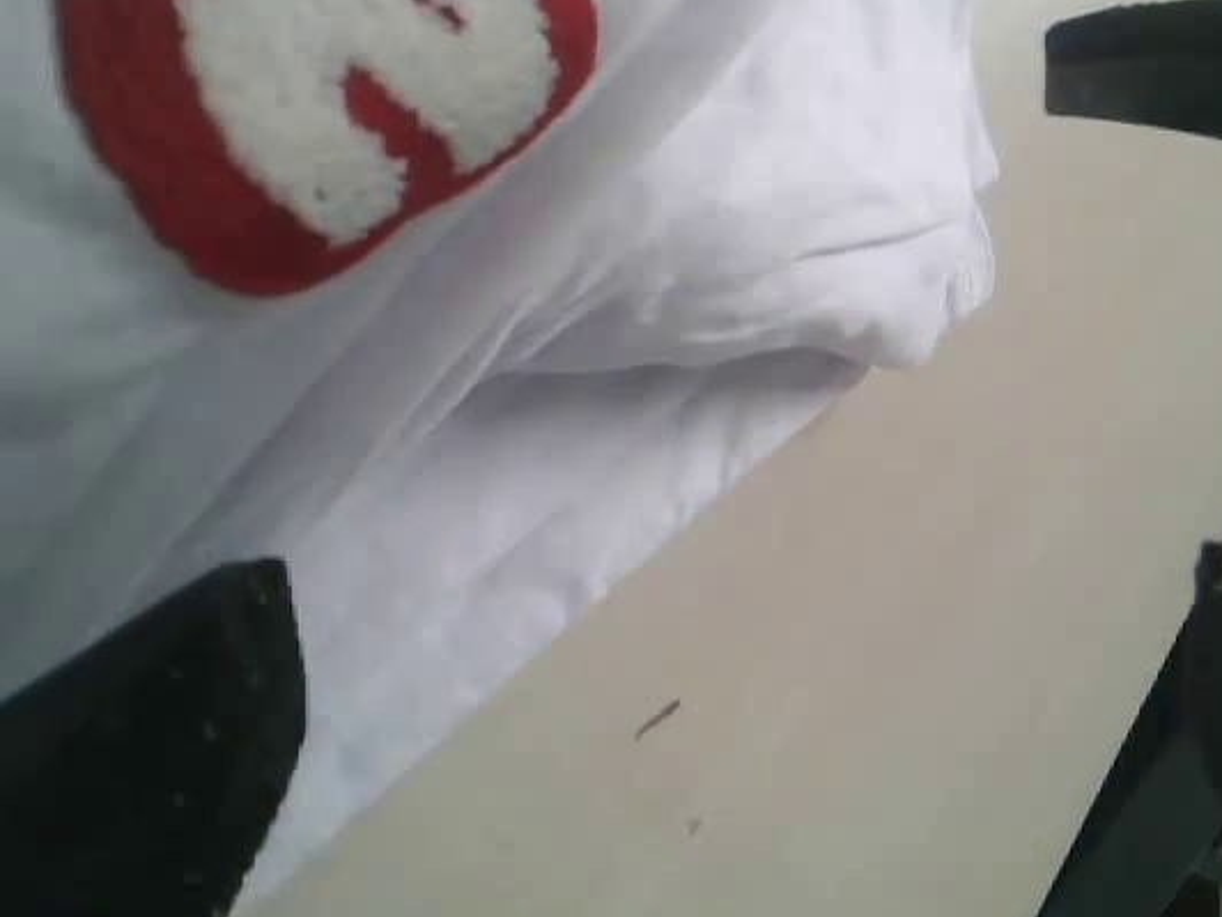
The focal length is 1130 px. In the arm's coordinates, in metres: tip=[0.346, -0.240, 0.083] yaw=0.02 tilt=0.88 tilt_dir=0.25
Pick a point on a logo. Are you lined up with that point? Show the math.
Logo: pixel (299, 37)
Going straight down, the gripper lands at: (361, 492)
Offset right in the image ≈ -0.015 m
Offset up in the image ≈ 0.062 m
Image right, in the arm's axes = (cos(yaw), sin(yaw)) = (cos(0.02), sin(0.02)) = (1.000, 0.020)
Image up, in the arm's axes = (-sin(yaw), cos(yaw)) = (-0.020, 1.000)
Move = offset right * image right + offset up * image up = -0.015 * (1.000, 0.020) + 0.062 * (-0.020, 1.000) = (-0.016, 0.062) m
Target = tip + move = (0.346, -0.240) + (-0.016, 0.062) = (0.330, -0.178) m
Distance to move = sqrt((-0.016)^2 + 0.062^2) = 0.064 m
Lined up (within 0.02 m)? 0.064 >= 0.02, so no
